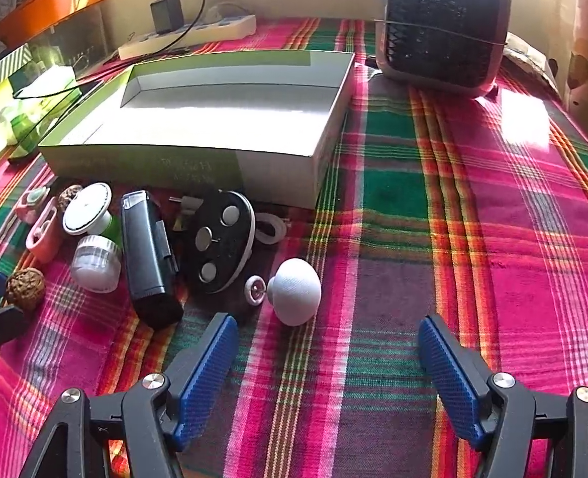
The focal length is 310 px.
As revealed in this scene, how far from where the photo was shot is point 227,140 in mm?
208

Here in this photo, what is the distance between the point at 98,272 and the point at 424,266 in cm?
15.5

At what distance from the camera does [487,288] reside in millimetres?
124

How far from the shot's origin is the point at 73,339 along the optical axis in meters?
0.125

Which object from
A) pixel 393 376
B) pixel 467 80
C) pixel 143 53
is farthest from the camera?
pixel 143 53

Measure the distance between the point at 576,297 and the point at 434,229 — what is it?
9.3 centimetres

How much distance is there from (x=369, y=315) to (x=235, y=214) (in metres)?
0.071

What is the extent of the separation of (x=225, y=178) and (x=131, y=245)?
6.1 centimetres

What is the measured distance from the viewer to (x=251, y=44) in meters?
0.365

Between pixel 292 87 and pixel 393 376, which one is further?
pixel 292 87

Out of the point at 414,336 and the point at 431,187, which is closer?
the point at 414,336

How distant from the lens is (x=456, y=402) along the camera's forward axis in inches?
2.80

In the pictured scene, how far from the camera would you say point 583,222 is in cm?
14.0

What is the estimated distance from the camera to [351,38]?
0.361 m

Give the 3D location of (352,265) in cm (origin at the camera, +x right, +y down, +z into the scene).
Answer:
(2.7, 1.2, 14.0)

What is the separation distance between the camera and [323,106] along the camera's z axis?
8.85 inches

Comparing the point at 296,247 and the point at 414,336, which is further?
the point at 296,247

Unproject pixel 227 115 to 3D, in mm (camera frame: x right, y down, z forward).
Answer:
(-55, -98, 230)

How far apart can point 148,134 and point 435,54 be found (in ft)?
0.826

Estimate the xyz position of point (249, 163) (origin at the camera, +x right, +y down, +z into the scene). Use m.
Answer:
(-0.022, -0.037, 0.146)

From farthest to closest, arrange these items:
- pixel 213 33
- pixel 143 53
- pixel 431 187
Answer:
1. pixel 143 53
2. pixel 213 33
3. pixel 431 187

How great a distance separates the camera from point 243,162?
0.480 feet

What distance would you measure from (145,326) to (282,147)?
136mm
